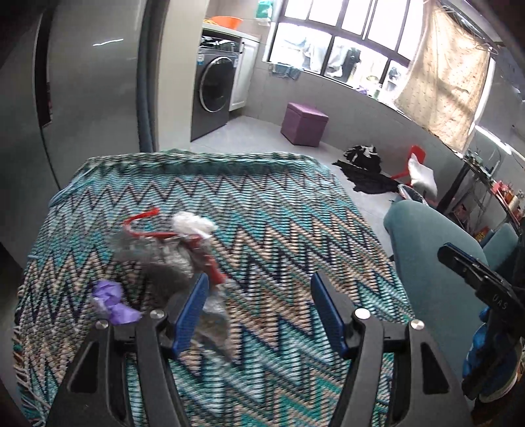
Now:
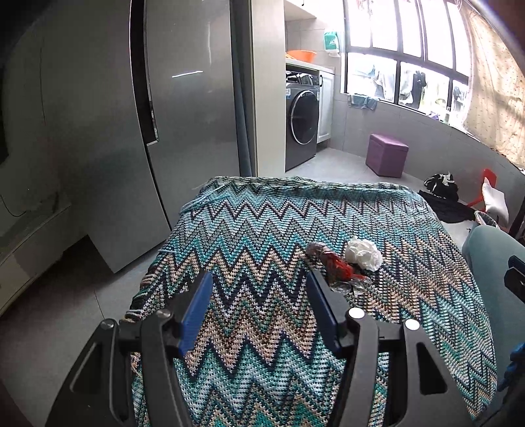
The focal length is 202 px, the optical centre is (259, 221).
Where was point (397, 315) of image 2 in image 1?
[274, 331]
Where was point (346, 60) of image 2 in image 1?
[275, 30]
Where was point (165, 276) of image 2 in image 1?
[31, 286]
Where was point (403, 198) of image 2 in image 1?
[303, 170]
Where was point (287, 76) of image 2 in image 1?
[206, 42]
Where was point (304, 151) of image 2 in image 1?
[214, 119]
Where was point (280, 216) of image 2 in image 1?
[138, 201]
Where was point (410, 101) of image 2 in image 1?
[339, 74]
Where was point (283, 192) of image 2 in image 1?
[148, 170]
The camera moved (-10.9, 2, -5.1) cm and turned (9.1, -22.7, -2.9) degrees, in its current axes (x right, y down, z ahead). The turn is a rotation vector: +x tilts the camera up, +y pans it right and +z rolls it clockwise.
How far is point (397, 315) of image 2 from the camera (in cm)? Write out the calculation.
Same point in image 1: (274, 331)
Lens distortion: too large to triangulate
Depth ≈ 20.6 cm
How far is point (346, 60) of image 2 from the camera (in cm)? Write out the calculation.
Same point in image 1: (275, 30)
Lens distortion: too large to triangulate
Depth ≈ 156.6 cm
